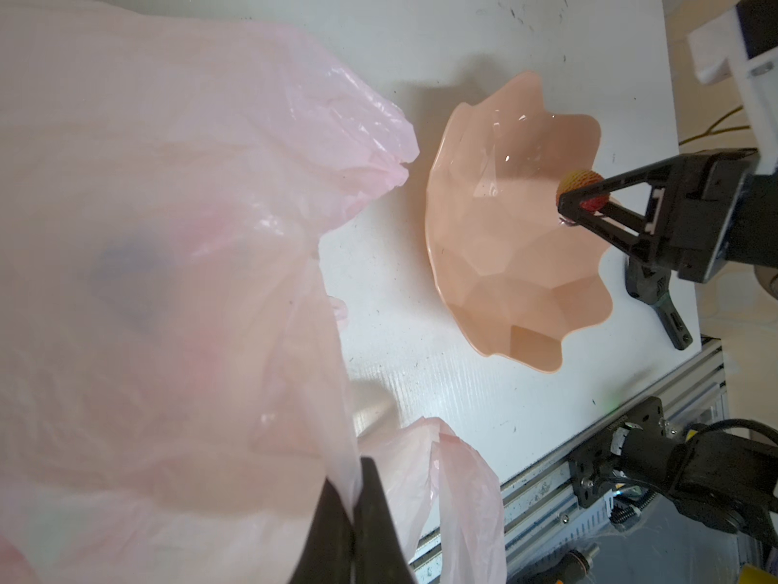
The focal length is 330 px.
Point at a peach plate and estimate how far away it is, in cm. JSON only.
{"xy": [522, 290], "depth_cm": 35.9}
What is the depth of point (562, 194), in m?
0.280
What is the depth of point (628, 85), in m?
0.452
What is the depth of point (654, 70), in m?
0.477
